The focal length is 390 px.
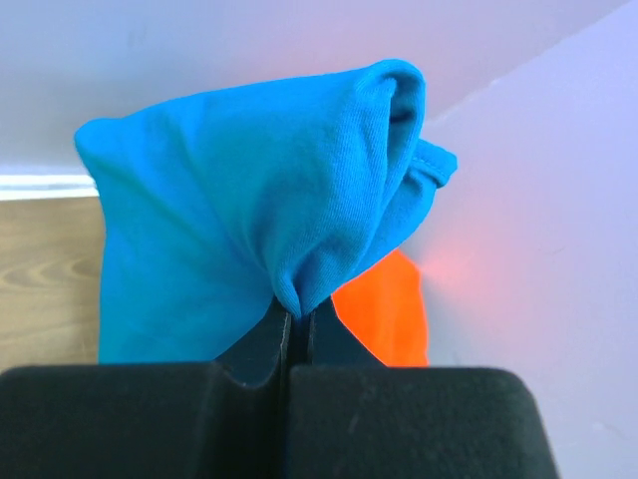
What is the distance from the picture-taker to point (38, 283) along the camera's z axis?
288 mm

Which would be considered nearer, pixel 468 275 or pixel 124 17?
pixel 124 17

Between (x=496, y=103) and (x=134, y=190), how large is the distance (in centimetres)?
32.2

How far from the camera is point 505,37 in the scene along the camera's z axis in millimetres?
279

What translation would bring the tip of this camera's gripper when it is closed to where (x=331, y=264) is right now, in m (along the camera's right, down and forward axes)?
(0.009, -0.013, -0.037)

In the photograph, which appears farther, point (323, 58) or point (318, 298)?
point (323, 58)

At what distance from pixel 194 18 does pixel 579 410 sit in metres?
0.397

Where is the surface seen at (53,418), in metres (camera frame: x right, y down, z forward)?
(-0.022, 0.014, 0.031)

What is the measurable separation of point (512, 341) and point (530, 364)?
24mm

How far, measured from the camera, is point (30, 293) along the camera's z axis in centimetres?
28.4

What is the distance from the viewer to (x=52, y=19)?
0.568 feet

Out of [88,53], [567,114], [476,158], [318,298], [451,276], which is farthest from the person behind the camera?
[451,276]

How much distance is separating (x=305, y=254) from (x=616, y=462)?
1.148ft

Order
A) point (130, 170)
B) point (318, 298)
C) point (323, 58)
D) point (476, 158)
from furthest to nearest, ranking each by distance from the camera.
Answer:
point (476, 158), point (323, 58), point (130, 170), point (318, 298)

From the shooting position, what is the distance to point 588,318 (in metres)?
0.312

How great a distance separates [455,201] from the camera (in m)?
0.401

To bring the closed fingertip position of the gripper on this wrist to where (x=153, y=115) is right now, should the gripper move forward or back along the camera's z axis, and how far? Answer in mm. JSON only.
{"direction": "forward", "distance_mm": 31}

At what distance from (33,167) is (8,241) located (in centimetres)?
5.9

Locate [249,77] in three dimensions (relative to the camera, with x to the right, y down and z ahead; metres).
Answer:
(-0.047, -0.107, 0.255)

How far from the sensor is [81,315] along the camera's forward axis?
0.979 ft

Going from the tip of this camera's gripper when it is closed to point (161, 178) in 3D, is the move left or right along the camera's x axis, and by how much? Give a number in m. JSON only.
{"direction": "left", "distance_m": 0.064}

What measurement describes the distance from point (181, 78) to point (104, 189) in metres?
0.095

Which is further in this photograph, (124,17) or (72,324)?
(72,324)

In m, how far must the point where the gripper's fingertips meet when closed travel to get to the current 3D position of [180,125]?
0.093

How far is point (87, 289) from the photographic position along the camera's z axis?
0.305 metres

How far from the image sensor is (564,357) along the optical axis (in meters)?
0.329

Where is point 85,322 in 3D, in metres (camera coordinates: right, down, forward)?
(-0.182, 0.063, 0.299)
